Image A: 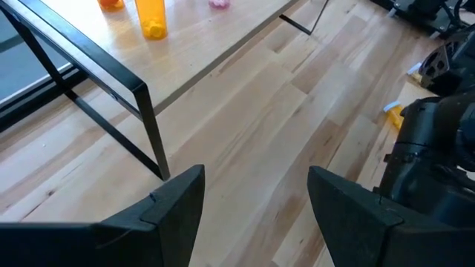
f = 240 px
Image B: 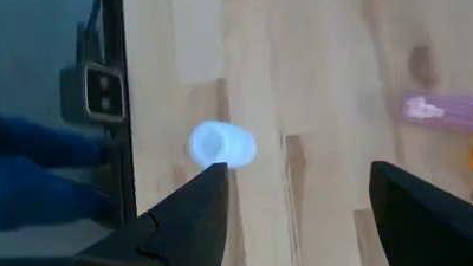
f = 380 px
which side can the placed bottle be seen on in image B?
right

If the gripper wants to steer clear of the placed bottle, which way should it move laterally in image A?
right

